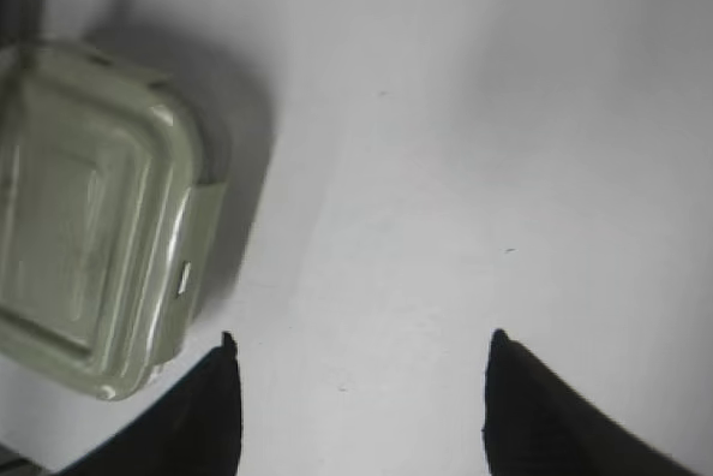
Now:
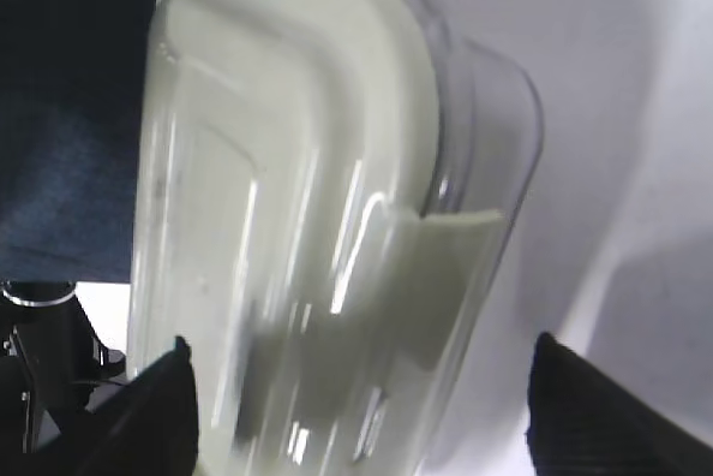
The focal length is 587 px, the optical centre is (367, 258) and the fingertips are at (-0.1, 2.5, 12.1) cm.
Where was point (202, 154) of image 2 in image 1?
[44, 164]
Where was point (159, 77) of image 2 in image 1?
[8, 123]
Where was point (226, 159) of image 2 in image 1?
[70, 166]
